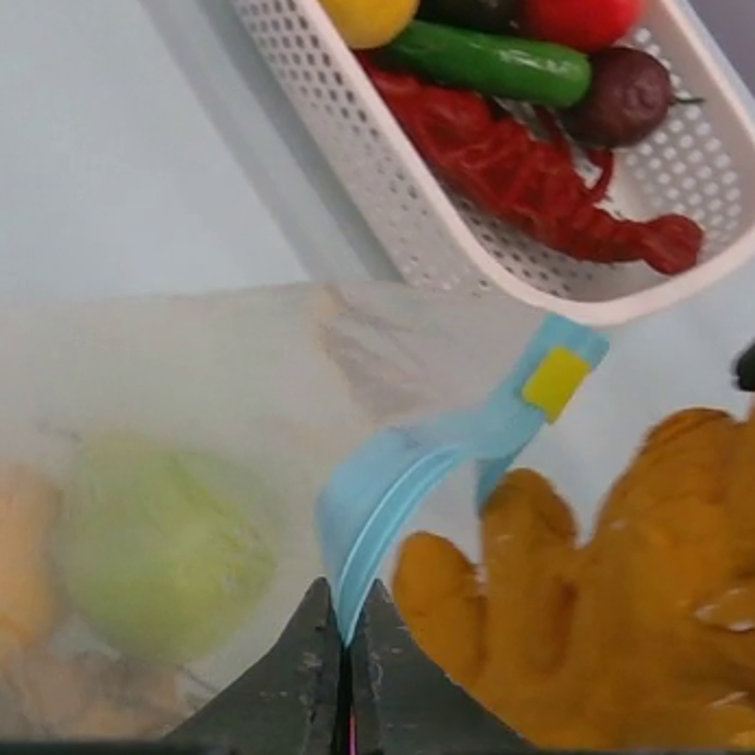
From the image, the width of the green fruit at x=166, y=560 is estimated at 8 cm.
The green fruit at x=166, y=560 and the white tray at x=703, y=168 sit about 40 cm from each other.
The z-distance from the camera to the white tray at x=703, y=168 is 50 cm.
